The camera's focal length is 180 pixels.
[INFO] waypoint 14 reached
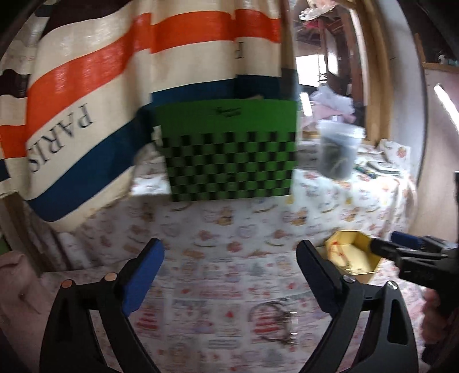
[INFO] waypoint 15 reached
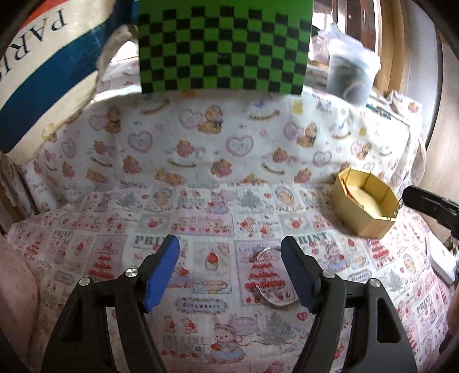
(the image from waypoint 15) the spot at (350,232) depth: 19.5 cm
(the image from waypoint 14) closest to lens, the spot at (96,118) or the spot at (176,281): the spot at (96,118)
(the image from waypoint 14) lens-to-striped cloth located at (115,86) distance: 18.4 cm
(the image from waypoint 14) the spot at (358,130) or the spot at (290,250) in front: the spot at (358,130)
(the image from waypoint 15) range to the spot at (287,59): 13.3 cm
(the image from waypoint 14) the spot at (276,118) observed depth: 19.1 cm
